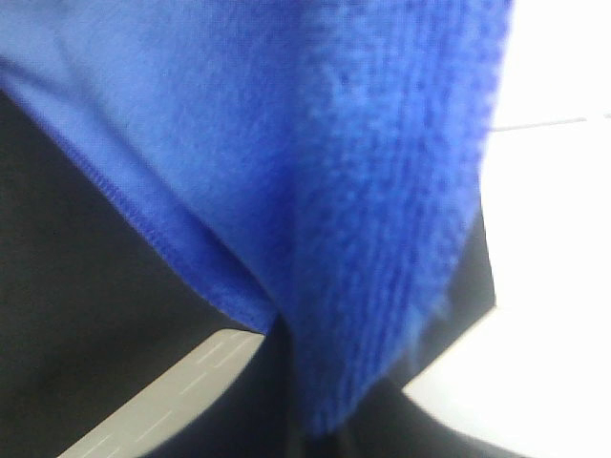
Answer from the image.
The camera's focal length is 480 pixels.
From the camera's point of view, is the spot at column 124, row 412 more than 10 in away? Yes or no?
Yes
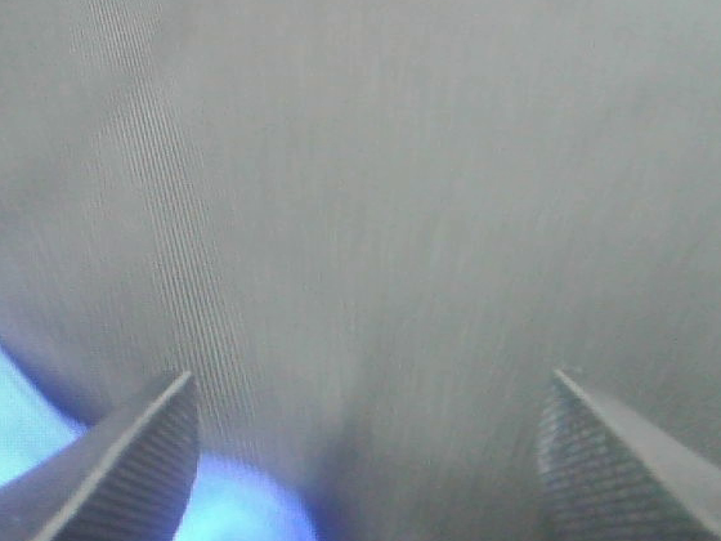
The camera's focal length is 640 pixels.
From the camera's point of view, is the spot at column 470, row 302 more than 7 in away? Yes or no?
Yes
